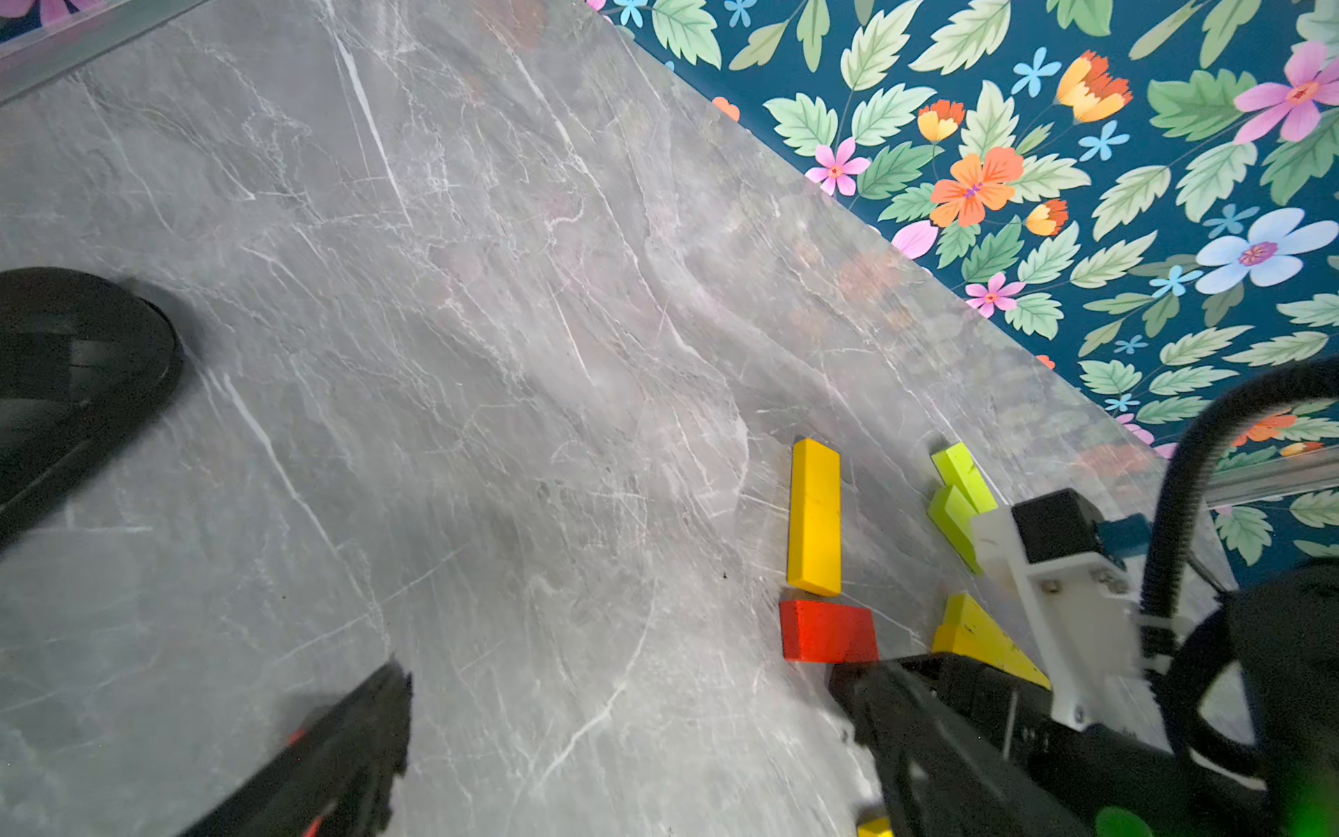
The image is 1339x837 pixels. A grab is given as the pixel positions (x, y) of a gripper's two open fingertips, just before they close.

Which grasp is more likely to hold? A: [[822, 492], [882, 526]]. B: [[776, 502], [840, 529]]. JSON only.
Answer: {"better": "B", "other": "finger_hits_object"}

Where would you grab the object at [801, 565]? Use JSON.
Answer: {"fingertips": [[764, 491], [849, 510]]}

